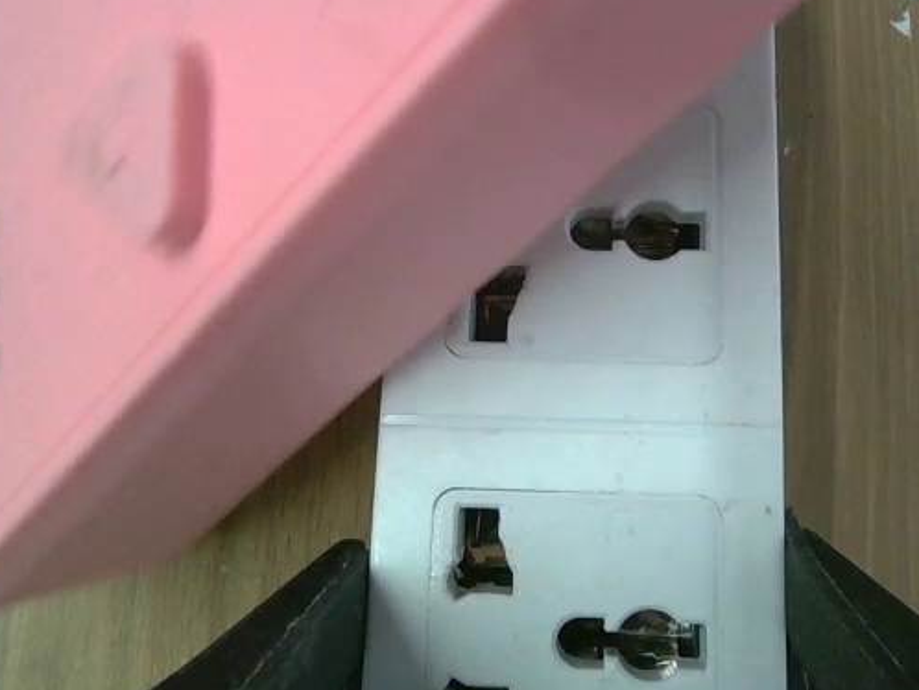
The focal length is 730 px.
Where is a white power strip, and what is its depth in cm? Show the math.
Position in the image: (574, 582)
Edges: (382, 403), (781, 403)
Apparent span = 781 − 382 = 399 px
True span ≈ 4.9 cm
Distance = focal length × true span ÷ apparent span = 730 × 4.9 ÷ 399 = 9.0 cm
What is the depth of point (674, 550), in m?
0.085
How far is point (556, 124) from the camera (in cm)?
6.1
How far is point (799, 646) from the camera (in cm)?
8.2
